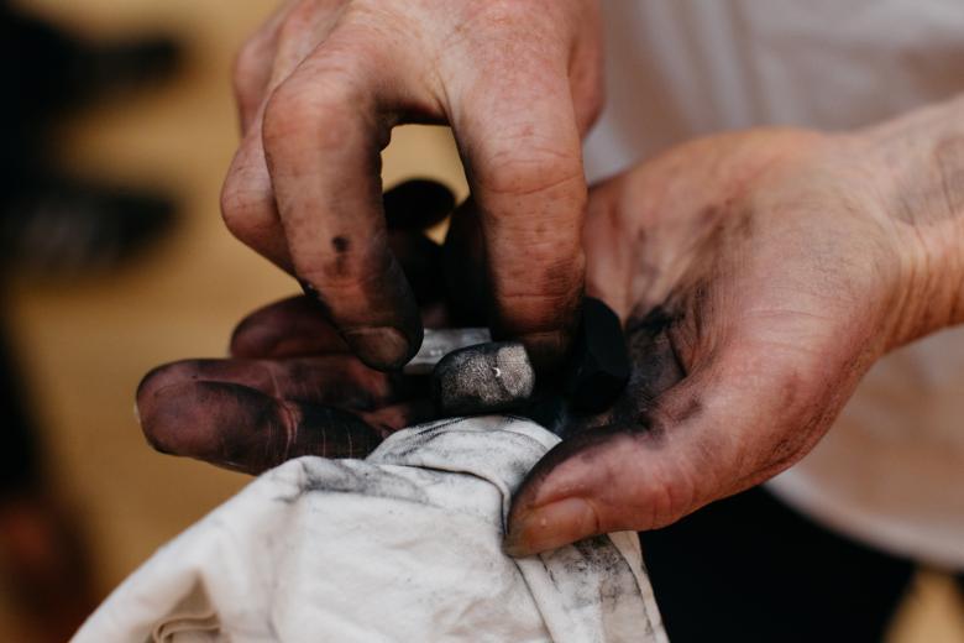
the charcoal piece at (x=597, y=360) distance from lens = 32.5 centimetres
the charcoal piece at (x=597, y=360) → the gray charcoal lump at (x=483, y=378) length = 2.7 centimetres
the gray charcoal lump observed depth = 31.7 centimetres
